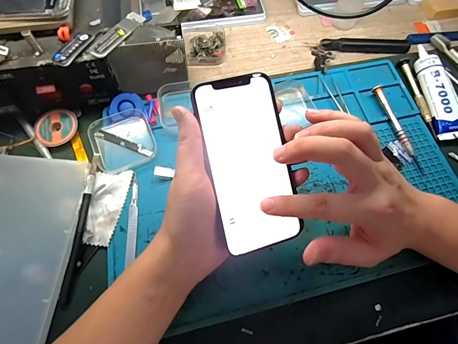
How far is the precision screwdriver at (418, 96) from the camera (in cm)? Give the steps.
Opposite edges: (400, 60), (435, 133)
Real span parallel to the image plane: about 10.4 cm
Span in the image = sqrt((435 - 400)^2 + (133 - 60)^2) = 81 px
Focal length: about 320 px
Depth = focal length * real span / span in the image = 320 * 10.4 / 81 = 41.1 cm
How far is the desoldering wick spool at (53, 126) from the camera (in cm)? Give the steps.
Opposite edges: (33, 128), (77, 128)
Real span parallel to the image plane: about 5.0 cm
Span in the image = 77 - 33 = 44 px
Depth = focal length * real span / span in the image = 320 * 5.0 / 44 = 36.4 cm
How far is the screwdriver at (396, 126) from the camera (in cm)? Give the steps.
Opposite edges: (377, 86), (418, 168)
Real span parallel to the image plane: about 11.1 cm
Span in the image = sqrt((418 - 377)^2 + (168 - 86)^2) = 92 px
Depth = focal length * real span / span in the image = 320 * 11.1 / 92 = 38.6 cm
